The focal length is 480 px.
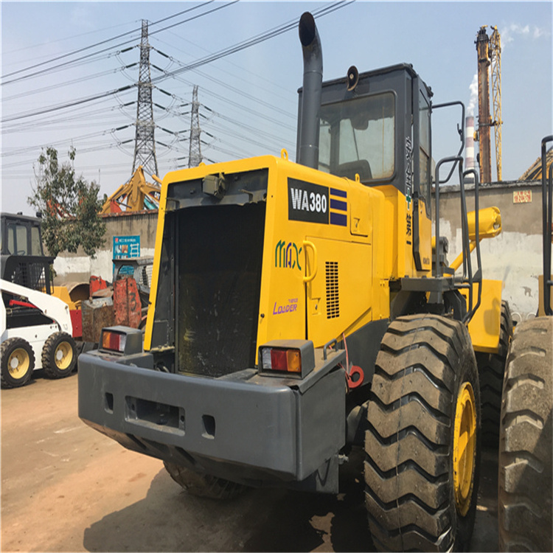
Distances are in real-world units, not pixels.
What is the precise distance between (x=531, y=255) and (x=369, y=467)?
882 cm

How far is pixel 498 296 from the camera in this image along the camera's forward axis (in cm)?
508

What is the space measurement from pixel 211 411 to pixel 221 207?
4.69 feet

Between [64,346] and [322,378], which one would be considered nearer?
[322,378]

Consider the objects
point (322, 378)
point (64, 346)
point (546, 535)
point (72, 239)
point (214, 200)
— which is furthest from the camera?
point (72, 239)

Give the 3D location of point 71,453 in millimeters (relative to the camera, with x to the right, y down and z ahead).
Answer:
(-2182, 1891, 5066)

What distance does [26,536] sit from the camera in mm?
3516

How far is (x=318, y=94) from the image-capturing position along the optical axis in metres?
3.82

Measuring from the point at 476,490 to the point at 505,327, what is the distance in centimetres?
220

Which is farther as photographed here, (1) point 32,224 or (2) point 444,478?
(1) point 32,224

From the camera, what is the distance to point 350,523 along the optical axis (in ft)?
11.5

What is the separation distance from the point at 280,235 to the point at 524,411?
61.3 inches

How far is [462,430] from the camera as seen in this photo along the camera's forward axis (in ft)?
10.9

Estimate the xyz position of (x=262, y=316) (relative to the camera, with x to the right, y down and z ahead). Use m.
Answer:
(-0.08, 0.23, 2.74)

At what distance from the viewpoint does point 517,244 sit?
1002 cm

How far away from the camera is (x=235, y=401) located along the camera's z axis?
7.48 ft

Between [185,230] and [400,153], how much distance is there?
1865mm

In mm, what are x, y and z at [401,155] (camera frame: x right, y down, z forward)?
(1022, -985, 3883)

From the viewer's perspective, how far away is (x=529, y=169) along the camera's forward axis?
1308 cm

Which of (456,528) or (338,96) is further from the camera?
(338,96)

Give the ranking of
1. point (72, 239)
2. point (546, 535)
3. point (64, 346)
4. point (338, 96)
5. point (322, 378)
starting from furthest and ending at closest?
point (72, 239), point (64, 346), point (338, 96), point (322, 378), point (546, 535)

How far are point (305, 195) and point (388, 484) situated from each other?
1752 millimetres

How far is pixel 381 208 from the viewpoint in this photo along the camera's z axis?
149 inches
